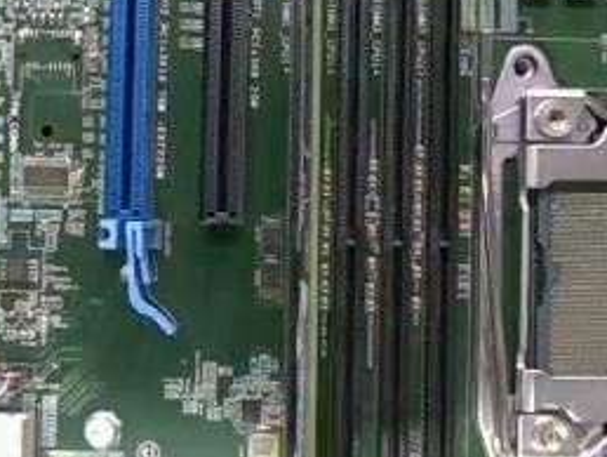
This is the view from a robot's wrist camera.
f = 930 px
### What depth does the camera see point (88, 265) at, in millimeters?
Approx. 206 millimeters.

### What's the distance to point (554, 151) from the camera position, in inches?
Approx. 8.0 inches.

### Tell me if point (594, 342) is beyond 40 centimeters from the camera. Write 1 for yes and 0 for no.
0

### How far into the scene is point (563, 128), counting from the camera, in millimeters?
Approx. 203 millimeters.

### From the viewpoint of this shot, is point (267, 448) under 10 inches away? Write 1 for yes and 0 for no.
1

